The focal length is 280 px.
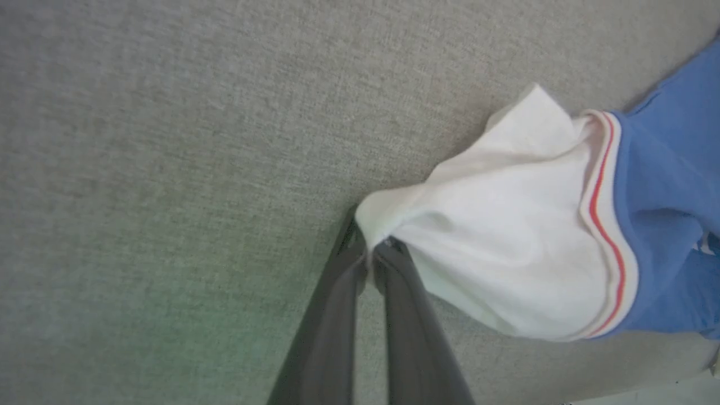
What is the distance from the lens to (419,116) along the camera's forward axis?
102 millimetres

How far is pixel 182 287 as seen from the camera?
83mm

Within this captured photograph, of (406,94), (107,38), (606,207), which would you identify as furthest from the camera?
(606,207)

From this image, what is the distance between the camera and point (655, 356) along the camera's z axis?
7.46 inches

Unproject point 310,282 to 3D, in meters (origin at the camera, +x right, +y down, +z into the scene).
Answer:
(-0.016, 0.031, 0.095)

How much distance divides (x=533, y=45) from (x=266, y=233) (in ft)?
0.443

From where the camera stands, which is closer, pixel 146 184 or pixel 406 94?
pixel 146 184

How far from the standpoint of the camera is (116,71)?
7.2 cm

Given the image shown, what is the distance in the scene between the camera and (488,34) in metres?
0.111

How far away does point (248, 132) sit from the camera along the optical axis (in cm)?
8.3

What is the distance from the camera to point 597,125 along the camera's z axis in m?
0.128

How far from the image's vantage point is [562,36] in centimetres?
12.6

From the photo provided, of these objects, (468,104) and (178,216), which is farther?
(468,104)

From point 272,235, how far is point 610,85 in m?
0.180

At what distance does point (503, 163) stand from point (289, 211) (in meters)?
0.088

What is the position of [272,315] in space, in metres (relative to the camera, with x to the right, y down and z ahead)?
(-0.029, 0.041, 0.093)
